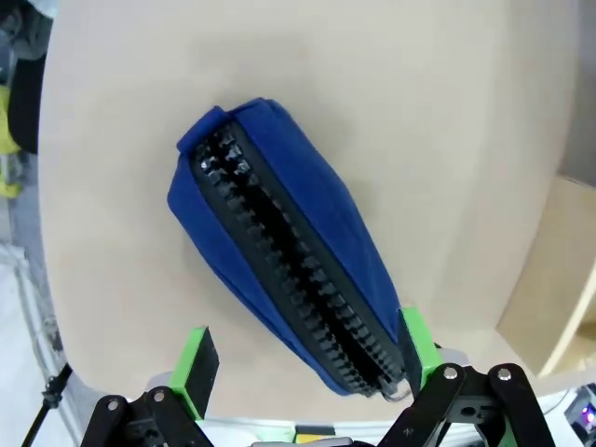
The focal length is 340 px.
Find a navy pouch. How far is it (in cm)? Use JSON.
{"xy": [267, 213], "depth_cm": 15.6}
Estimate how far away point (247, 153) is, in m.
0.150
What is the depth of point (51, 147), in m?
0.213
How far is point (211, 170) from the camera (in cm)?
15.3
